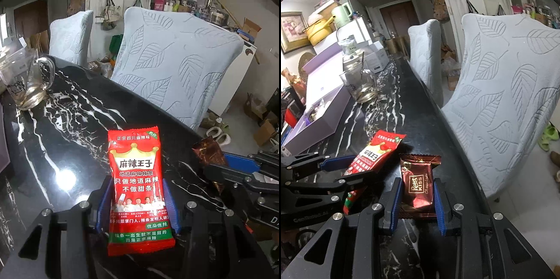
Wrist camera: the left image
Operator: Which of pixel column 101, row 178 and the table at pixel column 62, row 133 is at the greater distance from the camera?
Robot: the table at pixel column 62, row 133
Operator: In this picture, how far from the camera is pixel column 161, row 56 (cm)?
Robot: 37.7 cm
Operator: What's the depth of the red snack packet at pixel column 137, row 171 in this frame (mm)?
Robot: 120 mm
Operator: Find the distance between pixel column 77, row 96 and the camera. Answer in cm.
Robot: 21.8 cm
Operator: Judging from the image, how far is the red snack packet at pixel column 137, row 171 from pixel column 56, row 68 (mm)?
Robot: 401 mm
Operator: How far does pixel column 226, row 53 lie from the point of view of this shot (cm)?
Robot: 25.8 cm
